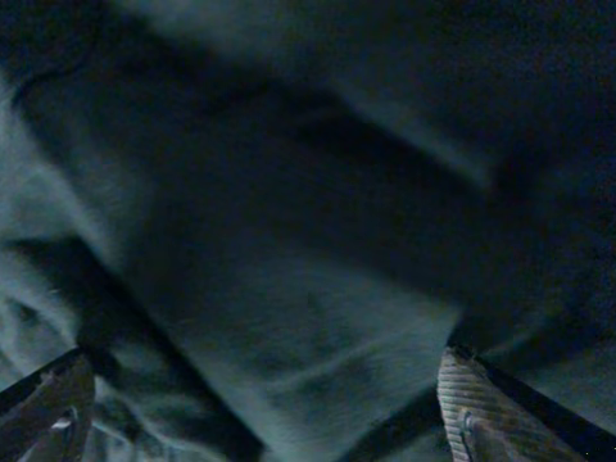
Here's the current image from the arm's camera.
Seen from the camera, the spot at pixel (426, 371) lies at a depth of 0.117 metres.
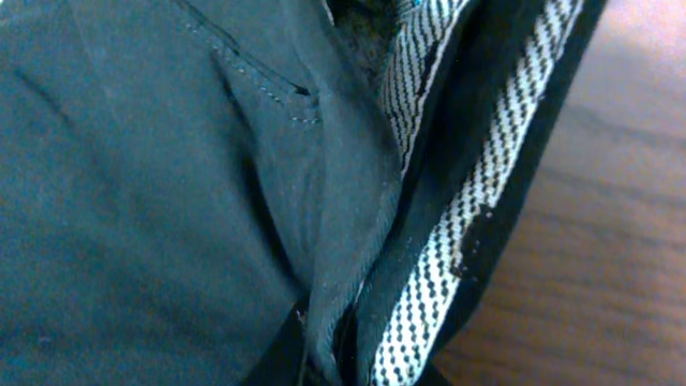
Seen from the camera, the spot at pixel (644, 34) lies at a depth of 0.113 metres.
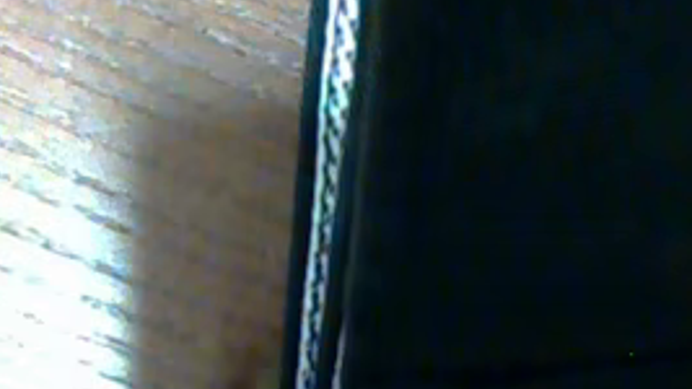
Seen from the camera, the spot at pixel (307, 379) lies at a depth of 0.100 metres.
